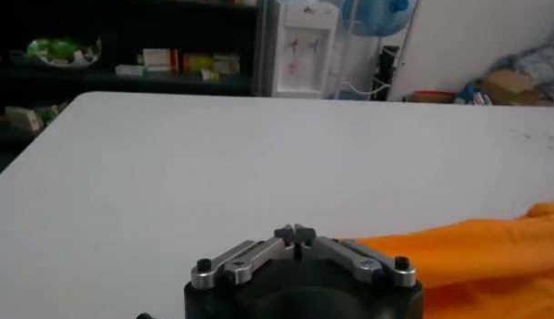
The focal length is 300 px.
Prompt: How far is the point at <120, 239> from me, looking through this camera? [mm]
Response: about 291 mm

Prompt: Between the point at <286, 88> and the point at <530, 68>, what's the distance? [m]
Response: about 1.738 m

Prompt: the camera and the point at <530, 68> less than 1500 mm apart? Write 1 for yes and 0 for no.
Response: 0

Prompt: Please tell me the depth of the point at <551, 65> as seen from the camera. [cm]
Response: about 198.4 cm

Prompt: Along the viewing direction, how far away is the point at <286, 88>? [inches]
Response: about 62.2 in

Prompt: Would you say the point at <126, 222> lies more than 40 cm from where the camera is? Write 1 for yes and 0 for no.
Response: 0

